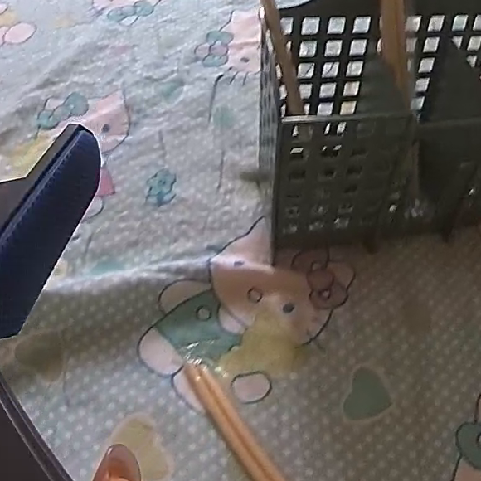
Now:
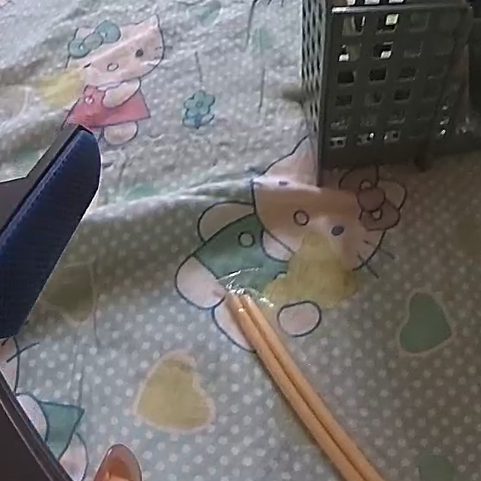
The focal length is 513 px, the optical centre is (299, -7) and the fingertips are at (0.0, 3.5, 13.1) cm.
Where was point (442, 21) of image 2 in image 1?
[387, 128]
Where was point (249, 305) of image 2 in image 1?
[205, 373]
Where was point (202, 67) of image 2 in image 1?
[165, 145]
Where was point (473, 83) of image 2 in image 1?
[422, 170]
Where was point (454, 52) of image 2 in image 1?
[400, 153]
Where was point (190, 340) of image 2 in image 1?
[151, 404]
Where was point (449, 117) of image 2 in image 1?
[398, 203]
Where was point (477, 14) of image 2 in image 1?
[423, 117]
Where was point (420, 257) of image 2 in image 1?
[365, 335]
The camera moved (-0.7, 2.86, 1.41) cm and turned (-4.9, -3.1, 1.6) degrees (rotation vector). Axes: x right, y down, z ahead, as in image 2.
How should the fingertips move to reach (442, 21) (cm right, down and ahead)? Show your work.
Match in image 1: (387, 128)
Lens distortion: too large to triangulate
Estimated depth ≈ 21.1 cm
Right of the camera = (x - centre x) × depth / focal length = (442 - 299) × 21.1 / 513 = 5.9 cm
Down from the camera = (y - centre y) × depth / focal length = (21 - (-7)) × 21.1 / 513 = 1.2 cm
Offset = (right, down, depth) - fingertips = (5.9, 1.2, 21.1) - (0.0, 3.5, 13.1) = (5.9, -2.3, 8.0) cm
Would closing now pinch that exact spot? no
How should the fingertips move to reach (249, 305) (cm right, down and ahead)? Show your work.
Match in image 1: (205, 373)
Lens distortion: too large to triangulate
Estimated depth ≈ 19.1 cm
Right of the camera ≈ -2.2 cm
Down from the camera ≈ 13.5 cm
Offset = (right, down, depth) - fingertips = (-2.2, 13.5, 19.1) - (0.0, 3.5, 13.1) = (-2.2, 10.0, 6.0) cm
Would closing now pinch that exact spot? no
